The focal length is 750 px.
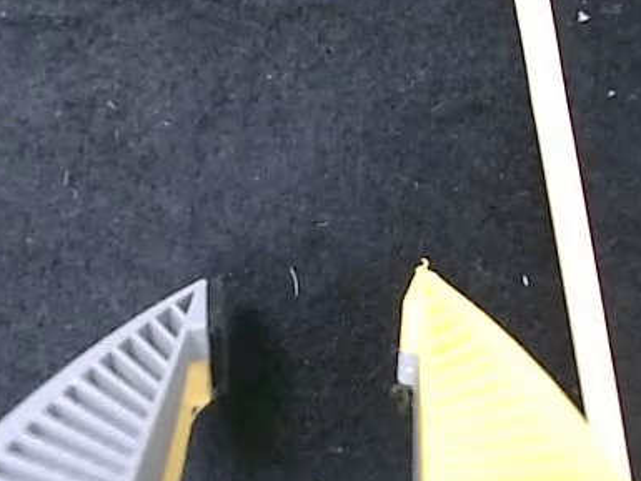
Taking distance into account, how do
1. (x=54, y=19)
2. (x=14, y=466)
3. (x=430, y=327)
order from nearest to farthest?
(x=14, y=466) → (x=430, y=327) → (x=54, y=19)

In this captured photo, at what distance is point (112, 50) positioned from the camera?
0.137 metres

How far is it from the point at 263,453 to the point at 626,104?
94mm

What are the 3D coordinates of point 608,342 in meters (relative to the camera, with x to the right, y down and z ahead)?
(0.053, 0.018, 0.143)

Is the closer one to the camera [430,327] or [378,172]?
[430,327]

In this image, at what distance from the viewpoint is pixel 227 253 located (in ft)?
0.451

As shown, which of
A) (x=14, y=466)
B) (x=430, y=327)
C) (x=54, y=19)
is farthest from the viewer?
(x=54, y=19)

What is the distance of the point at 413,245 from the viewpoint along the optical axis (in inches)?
5.52

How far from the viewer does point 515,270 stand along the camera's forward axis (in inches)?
5.57

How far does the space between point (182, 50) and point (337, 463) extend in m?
0.081

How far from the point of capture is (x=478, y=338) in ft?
0.373

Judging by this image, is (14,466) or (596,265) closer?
(14,466)

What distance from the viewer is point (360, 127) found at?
140 mm

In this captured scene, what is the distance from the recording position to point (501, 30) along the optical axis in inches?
5.62

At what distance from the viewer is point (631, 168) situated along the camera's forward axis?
0.144 m

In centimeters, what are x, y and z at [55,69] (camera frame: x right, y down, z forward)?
(-4.9, -3.2, 13.6)

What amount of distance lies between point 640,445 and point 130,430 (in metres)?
0.095

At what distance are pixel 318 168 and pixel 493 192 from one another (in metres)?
0.033

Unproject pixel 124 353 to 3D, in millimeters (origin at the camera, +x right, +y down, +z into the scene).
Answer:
(-29, 17, 110)

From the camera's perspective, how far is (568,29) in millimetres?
144

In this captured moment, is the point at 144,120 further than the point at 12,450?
Yes

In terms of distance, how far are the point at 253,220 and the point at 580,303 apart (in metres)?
0.062
